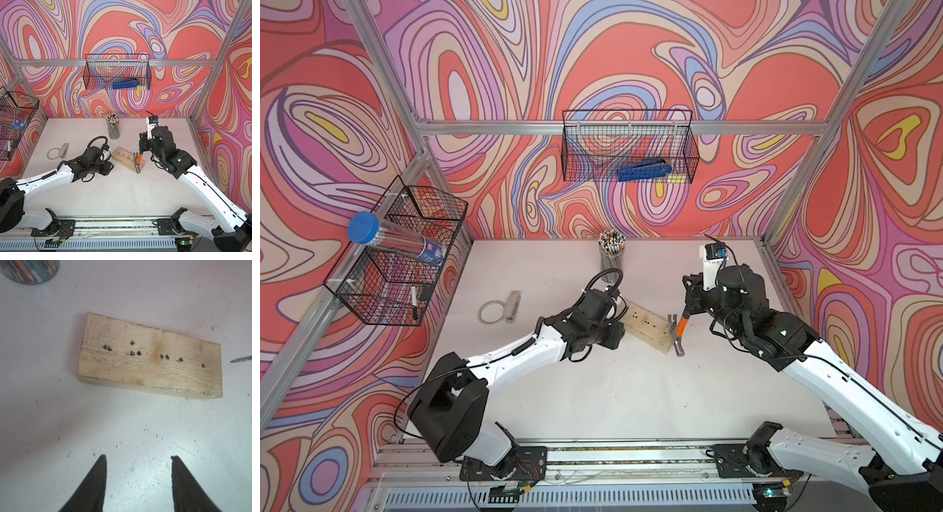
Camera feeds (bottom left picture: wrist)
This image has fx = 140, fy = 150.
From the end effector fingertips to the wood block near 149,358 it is 12.4 centimeters.
